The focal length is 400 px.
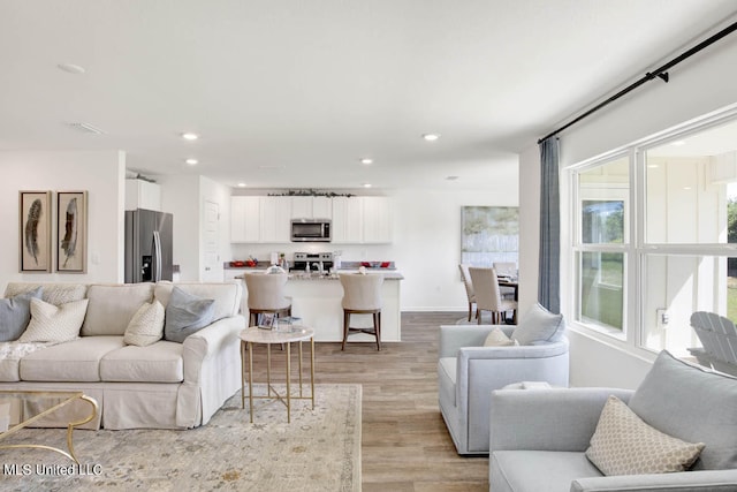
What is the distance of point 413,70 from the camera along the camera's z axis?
248 centimetres

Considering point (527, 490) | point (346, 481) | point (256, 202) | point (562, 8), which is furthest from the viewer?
point (256, 202)

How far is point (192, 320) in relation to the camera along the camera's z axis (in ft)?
10.2

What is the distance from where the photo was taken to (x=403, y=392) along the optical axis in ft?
11.7

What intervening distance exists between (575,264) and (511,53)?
221 cm

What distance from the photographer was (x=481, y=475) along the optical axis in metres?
2.26

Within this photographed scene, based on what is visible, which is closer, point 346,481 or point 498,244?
point 346,481

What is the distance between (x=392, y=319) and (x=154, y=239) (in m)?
3.36

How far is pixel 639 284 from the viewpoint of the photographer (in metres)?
2.80

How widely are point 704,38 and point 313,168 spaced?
4.46 metres

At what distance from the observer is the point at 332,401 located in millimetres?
3289

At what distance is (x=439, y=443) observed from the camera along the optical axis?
2633mm

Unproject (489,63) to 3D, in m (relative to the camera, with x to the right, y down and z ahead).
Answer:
(0.73, -1.09, 2.38)

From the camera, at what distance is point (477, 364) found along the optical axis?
2.36 metres

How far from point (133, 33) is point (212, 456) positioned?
2.43 m

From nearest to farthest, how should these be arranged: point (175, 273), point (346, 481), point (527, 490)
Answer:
point (527, 490) → point (346, 481) → point (175, 273)

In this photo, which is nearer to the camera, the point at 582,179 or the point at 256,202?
the point at 582,179

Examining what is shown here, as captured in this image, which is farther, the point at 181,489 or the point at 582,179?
the point at 582,179

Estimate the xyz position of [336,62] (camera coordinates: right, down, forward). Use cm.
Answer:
(-19, -109, 238)

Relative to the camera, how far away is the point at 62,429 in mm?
2795

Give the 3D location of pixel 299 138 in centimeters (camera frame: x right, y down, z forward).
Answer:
(-70, -110, 408)

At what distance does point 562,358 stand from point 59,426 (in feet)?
11.4

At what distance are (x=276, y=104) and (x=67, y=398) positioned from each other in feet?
7.80
